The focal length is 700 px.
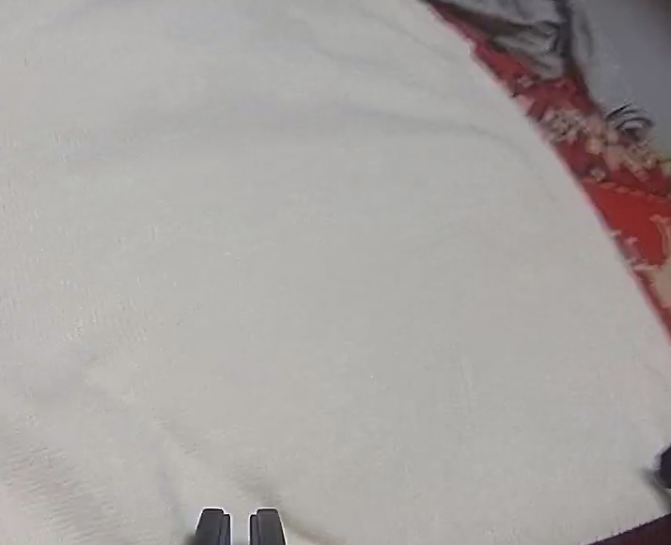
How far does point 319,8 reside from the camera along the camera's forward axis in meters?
0.421

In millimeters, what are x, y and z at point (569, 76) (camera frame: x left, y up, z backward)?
(-225, 189, -623)

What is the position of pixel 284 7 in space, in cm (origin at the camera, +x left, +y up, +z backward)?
(2.7, 16.1, -40.1)

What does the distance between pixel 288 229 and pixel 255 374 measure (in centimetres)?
7.0

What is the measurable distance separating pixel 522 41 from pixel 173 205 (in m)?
0.444

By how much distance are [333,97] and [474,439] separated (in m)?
0.190

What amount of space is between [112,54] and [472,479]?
226 mm

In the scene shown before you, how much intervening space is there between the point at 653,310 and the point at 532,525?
0.690 feet

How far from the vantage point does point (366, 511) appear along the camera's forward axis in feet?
0.644

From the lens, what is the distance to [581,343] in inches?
12.44

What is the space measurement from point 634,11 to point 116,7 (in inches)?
50.05

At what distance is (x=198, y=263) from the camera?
8.96 inches

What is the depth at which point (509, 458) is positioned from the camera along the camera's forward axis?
0.242m

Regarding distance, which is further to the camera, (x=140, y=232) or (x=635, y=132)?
(x=635, y=132)

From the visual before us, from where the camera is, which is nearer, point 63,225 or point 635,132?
point 63,225

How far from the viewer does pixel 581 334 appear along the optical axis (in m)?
0.320

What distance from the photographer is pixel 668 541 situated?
266 millimetres

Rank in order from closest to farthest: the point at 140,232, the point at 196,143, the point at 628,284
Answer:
the point at 140,232
the point at 196,143
the point at 628,284

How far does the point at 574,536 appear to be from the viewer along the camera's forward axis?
233 millimetres

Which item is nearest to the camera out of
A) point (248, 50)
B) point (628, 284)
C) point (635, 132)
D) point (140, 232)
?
point (140, 232)

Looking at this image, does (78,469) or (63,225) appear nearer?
(78,469)

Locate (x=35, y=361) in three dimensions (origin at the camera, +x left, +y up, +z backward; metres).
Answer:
(0.080, -0.023, -0.174)

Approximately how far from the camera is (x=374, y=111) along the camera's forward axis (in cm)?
35.8
